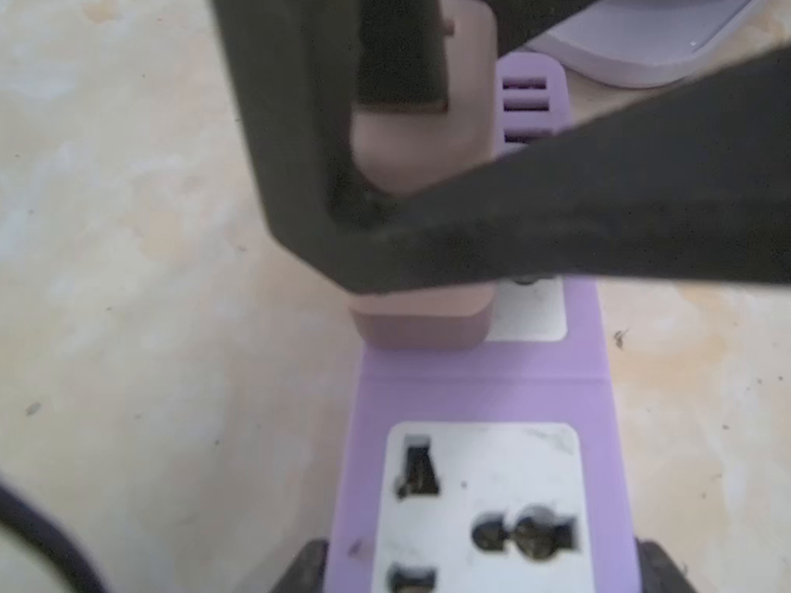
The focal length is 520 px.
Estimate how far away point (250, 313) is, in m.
0.132
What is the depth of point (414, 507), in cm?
7.8
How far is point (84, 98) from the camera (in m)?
0.177
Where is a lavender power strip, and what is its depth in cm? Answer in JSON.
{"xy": [512, 380], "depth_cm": 8.9}
